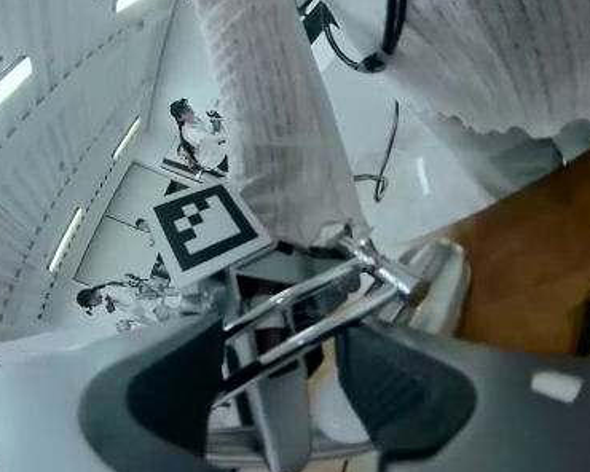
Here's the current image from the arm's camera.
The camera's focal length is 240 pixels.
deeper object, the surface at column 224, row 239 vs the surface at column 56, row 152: The surface at column 56, row 152
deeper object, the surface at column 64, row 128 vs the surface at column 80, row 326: The surface at column 80, row 326
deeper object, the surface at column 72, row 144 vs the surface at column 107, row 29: The surface at column 72, row 144
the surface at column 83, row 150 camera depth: 2.78 meters
